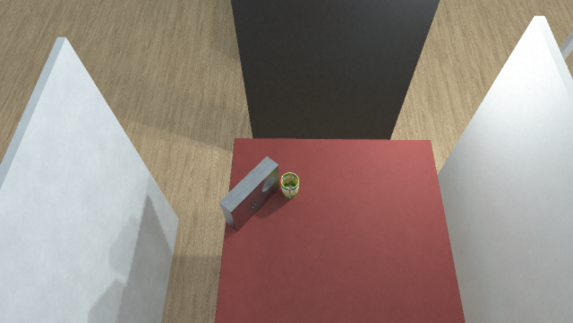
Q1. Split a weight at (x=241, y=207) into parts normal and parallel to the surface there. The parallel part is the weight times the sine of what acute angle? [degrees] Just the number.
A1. 89

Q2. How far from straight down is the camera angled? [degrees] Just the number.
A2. 31

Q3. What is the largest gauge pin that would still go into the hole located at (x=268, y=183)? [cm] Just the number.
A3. 5.0

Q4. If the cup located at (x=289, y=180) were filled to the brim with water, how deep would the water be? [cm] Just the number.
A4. 6.3

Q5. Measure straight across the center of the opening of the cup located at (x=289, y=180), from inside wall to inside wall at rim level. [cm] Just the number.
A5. 4.6

